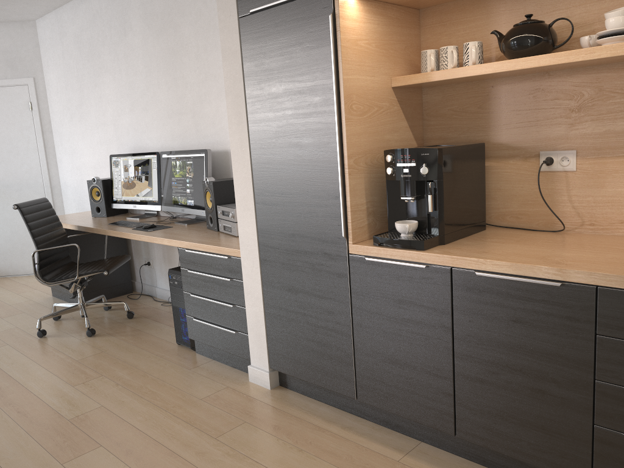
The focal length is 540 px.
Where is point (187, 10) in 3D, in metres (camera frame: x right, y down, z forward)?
(-0.88, -1.58, 3.81)

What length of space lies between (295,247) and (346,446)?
0.92 m

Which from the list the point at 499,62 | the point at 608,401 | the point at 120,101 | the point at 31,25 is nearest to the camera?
the point at 608,401

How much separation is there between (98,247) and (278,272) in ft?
8.83

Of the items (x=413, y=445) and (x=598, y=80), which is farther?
(x=413, y=445)

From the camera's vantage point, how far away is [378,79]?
2.38 metres

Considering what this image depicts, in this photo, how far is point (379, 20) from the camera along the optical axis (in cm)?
235

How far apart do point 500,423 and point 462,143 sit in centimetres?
115

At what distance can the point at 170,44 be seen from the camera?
4.03 m

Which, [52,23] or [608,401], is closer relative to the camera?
[608,401]

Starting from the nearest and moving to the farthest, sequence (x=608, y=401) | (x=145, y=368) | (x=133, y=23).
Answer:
1. (x=608, y=401)
2. (x=145, y=368)
3. (x=133, y=23)

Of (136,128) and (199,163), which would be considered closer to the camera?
(199,163)

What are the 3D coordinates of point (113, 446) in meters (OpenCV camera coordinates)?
(-0.90, 0.96, 2.45)

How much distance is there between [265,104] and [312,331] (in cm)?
111

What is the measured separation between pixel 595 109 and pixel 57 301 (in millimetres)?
4560

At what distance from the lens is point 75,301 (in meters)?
4.75

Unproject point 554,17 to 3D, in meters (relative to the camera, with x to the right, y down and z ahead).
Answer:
(0.97, -0.87, 2.16)

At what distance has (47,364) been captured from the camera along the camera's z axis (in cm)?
346

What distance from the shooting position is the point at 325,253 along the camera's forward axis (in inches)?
96.6

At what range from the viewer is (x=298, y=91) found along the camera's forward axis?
94.2 inches

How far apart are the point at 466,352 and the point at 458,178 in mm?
706

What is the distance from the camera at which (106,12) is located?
4592 millimetres

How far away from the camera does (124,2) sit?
14.3 ft
